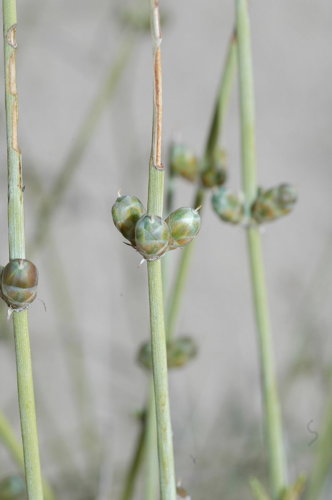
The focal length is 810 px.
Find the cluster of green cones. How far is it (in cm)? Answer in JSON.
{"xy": [154, 227], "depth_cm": 11.3}
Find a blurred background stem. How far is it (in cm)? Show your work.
Position in the image: (200, 191)
Edges: (168, 338), (233, 33)
Size in the image = √((233 − 168)² + (338 − 33)²) = 312 px
Actual size ≈ 6.9 cm
Depth = focal length × actual size ÷ size in the image = 810 × 6.9 ÷ 312 = 17.9 cm
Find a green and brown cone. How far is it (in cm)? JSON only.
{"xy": [127, 216], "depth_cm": 12.1}
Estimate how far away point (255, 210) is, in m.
0.165
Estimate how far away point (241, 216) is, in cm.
16.7
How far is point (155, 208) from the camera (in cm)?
11.3
